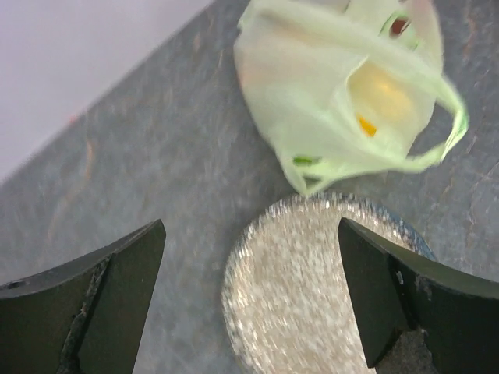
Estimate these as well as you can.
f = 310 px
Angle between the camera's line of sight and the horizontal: 69°
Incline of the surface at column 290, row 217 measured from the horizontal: 11°
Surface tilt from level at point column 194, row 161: 0°
